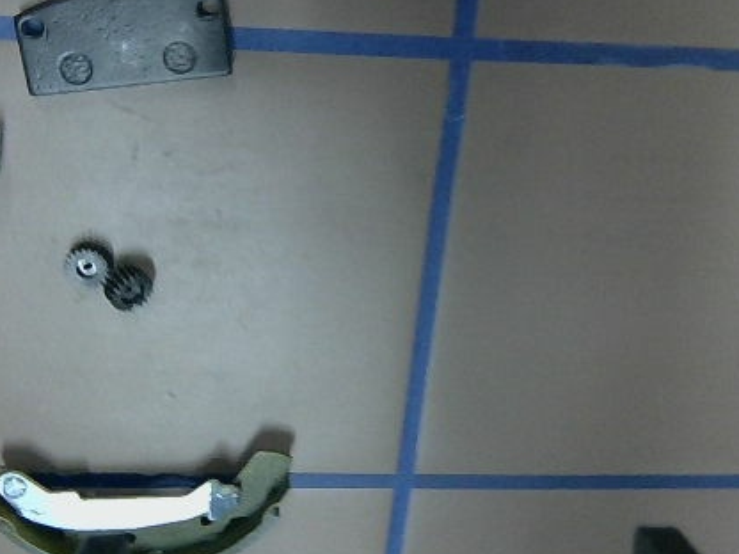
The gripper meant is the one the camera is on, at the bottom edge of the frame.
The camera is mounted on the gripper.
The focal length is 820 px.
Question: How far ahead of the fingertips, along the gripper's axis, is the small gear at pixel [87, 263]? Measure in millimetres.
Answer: It's 239 millimetres.

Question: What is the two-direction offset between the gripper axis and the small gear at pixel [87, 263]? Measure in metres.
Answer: Go 0.121 metres left and 0.027 metres up.

